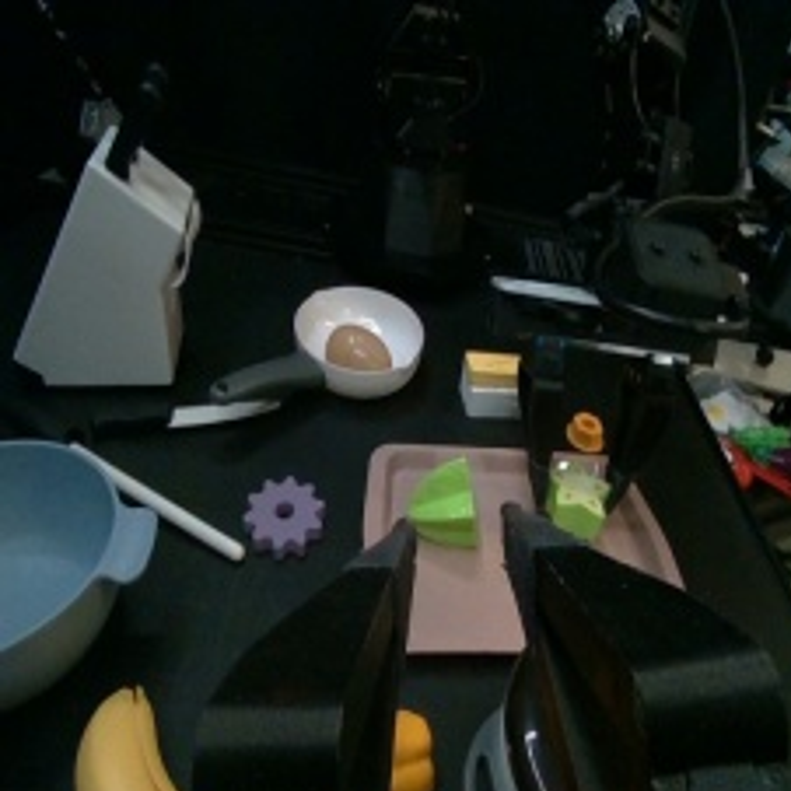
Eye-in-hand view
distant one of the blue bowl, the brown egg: the brown egg
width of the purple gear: 5 cm
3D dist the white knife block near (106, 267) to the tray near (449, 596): 30 cm
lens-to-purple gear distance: 37 cm
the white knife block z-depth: 39 cm
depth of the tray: 36 cm
